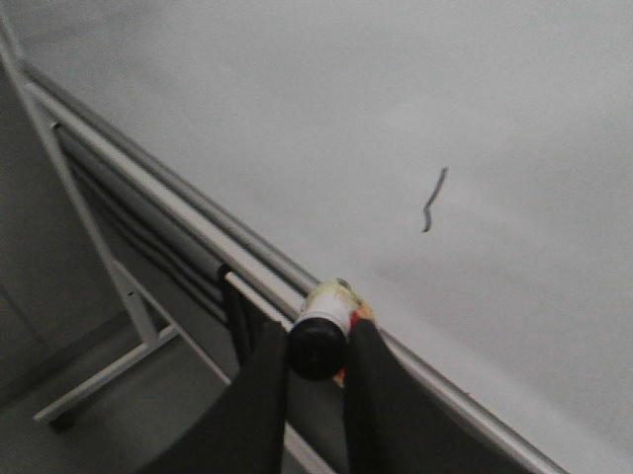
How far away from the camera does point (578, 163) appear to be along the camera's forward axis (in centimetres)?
17.0

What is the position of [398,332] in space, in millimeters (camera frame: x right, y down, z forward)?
(50, 68, 313)

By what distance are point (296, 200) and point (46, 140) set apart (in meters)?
0.562

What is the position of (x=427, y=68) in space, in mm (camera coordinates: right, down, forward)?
(43, -63, 193)

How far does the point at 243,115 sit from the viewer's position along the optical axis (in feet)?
1.019

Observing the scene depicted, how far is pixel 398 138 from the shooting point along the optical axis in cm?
22.4

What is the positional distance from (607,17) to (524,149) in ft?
0.169

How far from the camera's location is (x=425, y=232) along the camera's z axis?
24.4 centimetres

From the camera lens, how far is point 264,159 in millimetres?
321

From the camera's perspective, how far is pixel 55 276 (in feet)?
3.442

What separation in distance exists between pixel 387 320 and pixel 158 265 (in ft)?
1.433

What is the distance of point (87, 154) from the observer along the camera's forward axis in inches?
25.53

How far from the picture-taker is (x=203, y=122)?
0.359m

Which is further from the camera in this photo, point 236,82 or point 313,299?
point 236,82

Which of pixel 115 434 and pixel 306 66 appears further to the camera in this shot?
pixel 115 434

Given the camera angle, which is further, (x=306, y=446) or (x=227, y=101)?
(x=306, y=446)

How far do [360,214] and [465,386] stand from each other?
12.0cm

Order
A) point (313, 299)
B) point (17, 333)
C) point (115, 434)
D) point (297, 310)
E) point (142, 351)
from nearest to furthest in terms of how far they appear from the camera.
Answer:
1. point (313, 299)
2. point (297, 310)
3. point (17, 333)
4. point (115, 434)
5. point (142, 351)

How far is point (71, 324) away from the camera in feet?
3.854

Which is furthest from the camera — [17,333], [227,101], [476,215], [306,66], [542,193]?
[17,333]

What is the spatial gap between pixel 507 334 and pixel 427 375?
0.085 metres

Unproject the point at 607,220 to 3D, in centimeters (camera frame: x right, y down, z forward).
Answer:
(10.2, -0.2, 17.3)

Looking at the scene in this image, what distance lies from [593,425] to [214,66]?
28.5 cm
